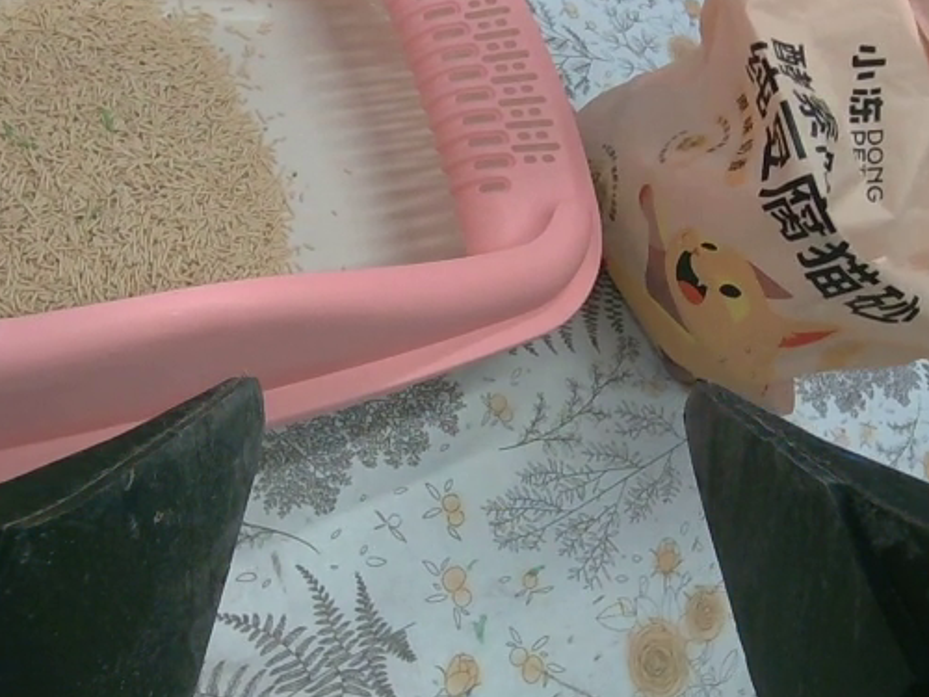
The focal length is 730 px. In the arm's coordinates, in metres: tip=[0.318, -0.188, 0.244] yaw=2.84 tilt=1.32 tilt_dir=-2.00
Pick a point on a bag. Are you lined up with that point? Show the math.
Bag: pixel (786, 173)
Where the gripper would land if lowered straight down: (266, 523)
Gap right in the image ≈ 0.157 m
Gap up in the image ≈ 0.125 m
Image right, in the arm's axes = (cos(yaw), sin(yaw)) = (cos(2.84), sin(2.84)) = (-0.955, 0.297)
Image up, in the arm's axes = (-sin(yaw), cos(yaw)) = (-0.297, -0.955)
Move = gap right × image right + gap up × image up = 0.157 × (-0.955, 0.297) + 0.125 × (-0.297, -0.955) = (-0.187, -0.073) m
Goal = tip + move = (0.318, -0.188) + (-0.187, -0.073) = (0.131, -0.261) m
Length of the move = √((-0.187)² + (-0.073)²) = 0.201 m
Lined up (within 0.02 m)? 0.201 ≥ 0.02, so no
